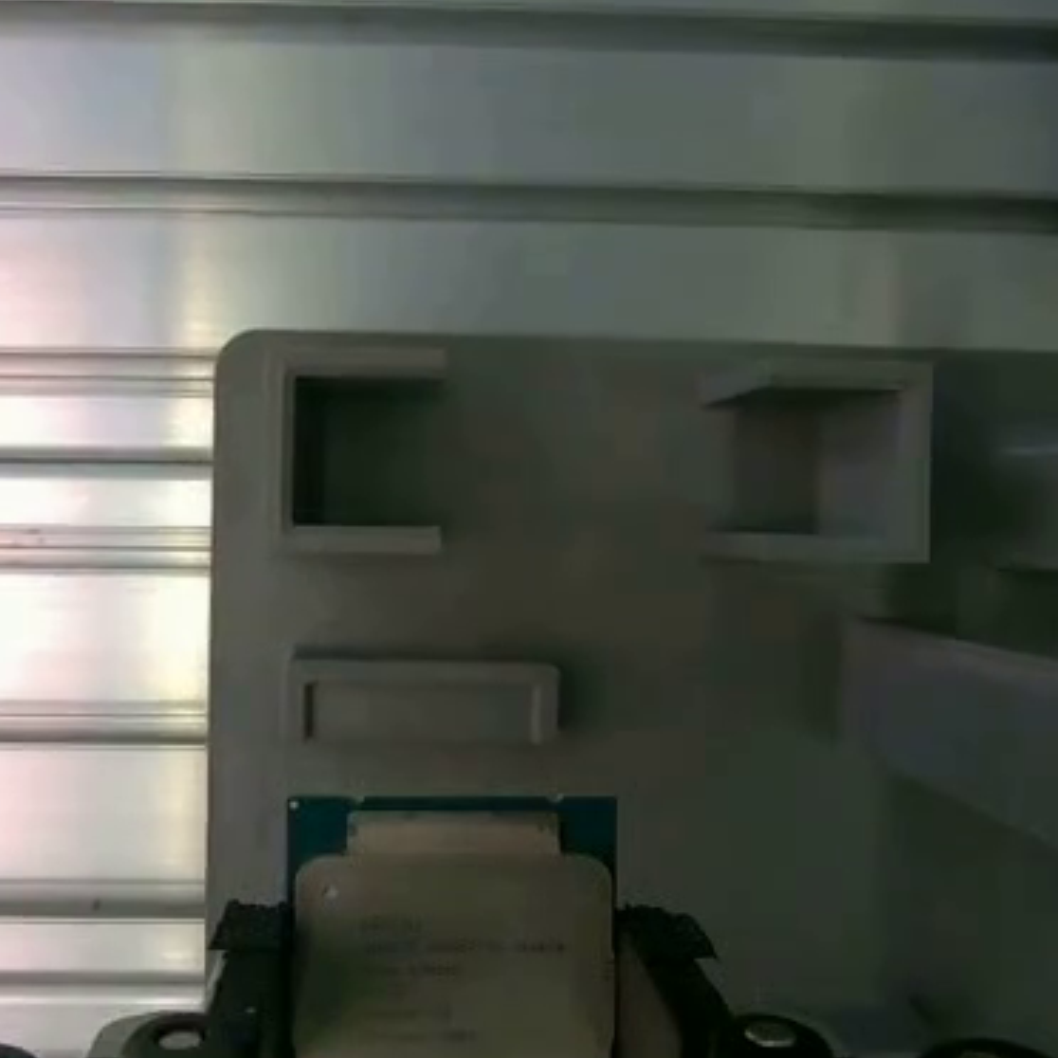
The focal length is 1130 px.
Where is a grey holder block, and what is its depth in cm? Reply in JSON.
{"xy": [826, 482], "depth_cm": 24.7}
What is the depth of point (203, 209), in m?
0.253
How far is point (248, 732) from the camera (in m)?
0.248
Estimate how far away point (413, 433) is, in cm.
24.8
